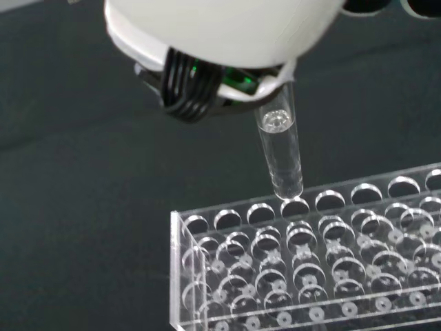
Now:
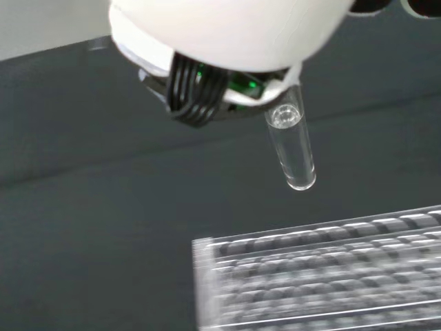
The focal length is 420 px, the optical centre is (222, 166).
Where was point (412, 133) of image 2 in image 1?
[415, 82]
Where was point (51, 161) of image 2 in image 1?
[1, 135]
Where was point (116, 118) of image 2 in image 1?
[75, 83]
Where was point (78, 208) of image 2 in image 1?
[31, 187]
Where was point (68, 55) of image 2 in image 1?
[24, 17]
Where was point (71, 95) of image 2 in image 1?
[26, 60]
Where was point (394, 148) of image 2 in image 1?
[394, 100]
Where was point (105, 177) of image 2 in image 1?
[62, 150]
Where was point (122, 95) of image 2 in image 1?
[82, 57]
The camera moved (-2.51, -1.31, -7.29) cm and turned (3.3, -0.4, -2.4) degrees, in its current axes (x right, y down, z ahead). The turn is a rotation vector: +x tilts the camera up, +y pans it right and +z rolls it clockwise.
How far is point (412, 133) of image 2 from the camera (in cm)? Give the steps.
In image 1: (415, 82)
Lens distortion: small
Without the rotation = (415, 82) rotated by (-3.3, 0.4, 2.4) degrees = (420, 115)
Parallax in y = 115 - 133 = -18 px
Pixels from centre = 115 - 166 = -51 px
Depth = (focal length * move down - pixels from centre * move ahead) / parallax = (420 * (-1.31) - (-51) * (-7.29)) / (-18) = (-550.2 - 371.79) / (-18) = -921.99 / (-18) = 51.2 cm
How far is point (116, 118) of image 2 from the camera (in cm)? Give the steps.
In image 1: (75, 83)
Lens distortion: small
Without the rotation = (75, 83) rotated by (-3.3, 0.4, 2.4) degrees = (83, 102)
Parallax in x = 83 - 116 = -33 px
Pixels from centre = 83 - 222 = -139 px
Depth = (focal length * move right - pixels from centre * move ahead) / parallax = (420 * (-2.51) - (-139) * (-7.29)) / (-33) = (-1054.2 - 1013.31) / (-33) = -2067.51 / (-33) = 62.7 cm
